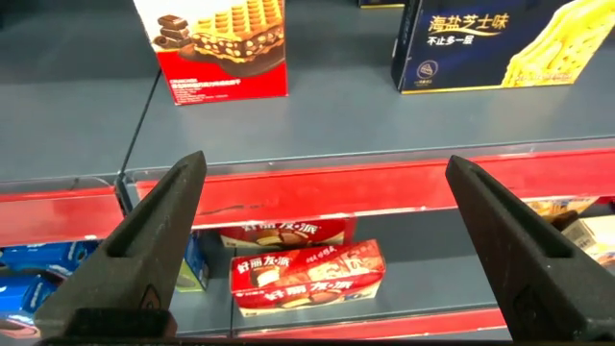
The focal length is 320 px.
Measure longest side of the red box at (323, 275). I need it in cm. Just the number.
23.9
